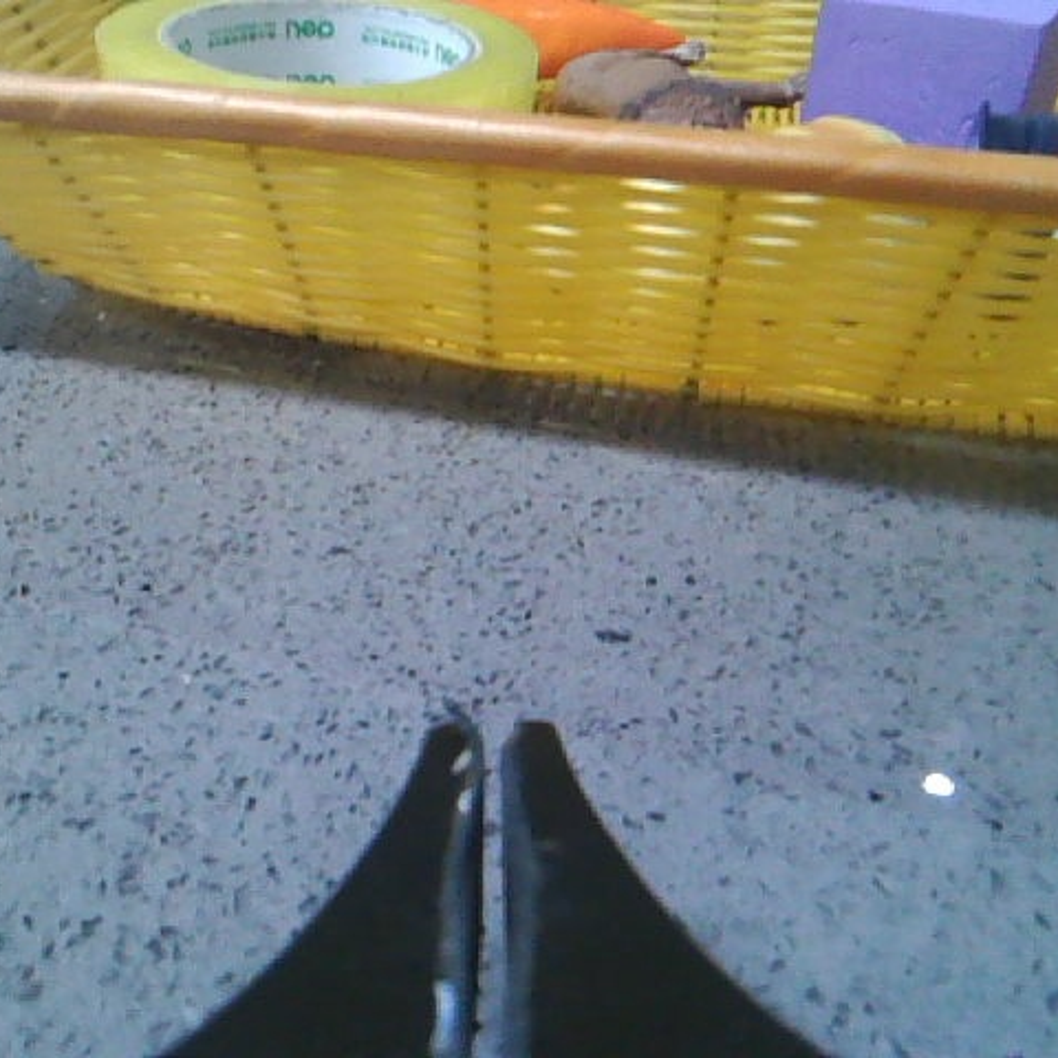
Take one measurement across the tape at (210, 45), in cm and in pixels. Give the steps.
True span: about 10.9 cm
Edge pixels: (95, 33), (536, 58)
Span in pixels = sqrt((536 - 95)^2 + (58 - 33)^2) = 442 px
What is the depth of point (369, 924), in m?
0.077
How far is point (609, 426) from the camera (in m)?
0.248
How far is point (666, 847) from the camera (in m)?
0.160
